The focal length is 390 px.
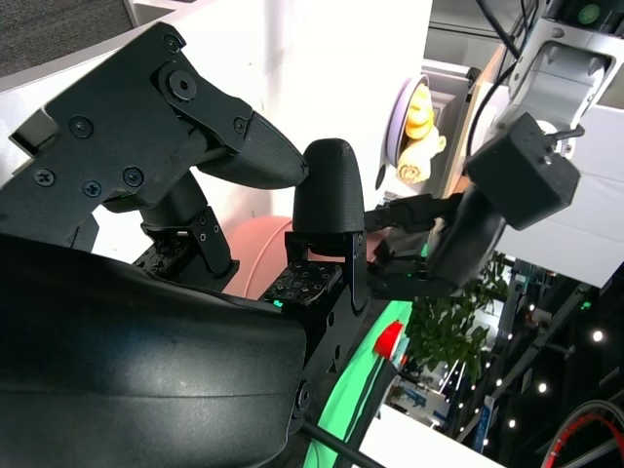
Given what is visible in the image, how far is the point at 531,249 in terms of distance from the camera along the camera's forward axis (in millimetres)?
2215

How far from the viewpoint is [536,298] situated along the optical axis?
4.49 metres

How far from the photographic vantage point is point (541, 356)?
4.50m

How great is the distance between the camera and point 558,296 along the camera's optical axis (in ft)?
14.36

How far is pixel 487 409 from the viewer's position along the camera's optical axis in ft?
14.84

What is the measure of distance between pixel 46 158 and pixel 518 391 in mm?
5432

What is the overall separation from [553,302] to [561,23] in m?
4.96

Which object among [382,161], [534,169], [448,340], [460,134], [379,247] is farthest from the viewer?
[448,340]

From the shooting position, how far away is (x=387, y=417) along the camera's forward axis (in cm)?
187.0

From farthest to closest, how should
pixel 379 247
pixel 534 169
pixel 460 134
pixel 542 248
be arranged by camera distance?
1. pixel 542 248
2. pixel 460 134
3. pixel 379 247
4. pixel 534 169

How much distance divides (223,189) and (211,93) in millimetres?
266

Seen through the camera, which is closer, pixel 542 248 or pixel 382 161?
pixel 382 161

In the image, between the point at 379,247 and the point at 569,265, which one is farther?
the point at 569,265

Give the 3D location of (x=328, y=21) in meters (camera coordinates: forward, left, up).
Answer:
(0.423, -0.015, 0.238)

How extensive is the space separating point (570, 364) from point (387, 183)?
4426mm

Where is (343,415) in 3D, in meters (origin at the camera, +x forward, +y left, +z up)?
(0.878, -0.067, -0.411)

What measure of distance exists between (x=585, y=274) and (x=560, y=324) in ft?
8.63

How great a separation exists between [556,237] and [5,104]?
243.2cm

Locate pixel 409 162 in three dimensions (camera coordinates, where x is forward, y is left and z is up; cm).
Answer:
(72.7, -17.8, 14.0)

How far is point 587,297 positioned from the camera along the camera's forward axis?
165.65 inches

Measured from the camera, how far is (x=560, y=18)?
28.4 centimetres

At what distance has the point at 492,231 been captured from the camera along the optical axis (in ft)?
0.97

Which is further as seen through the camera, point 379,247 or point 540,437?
point 540,437
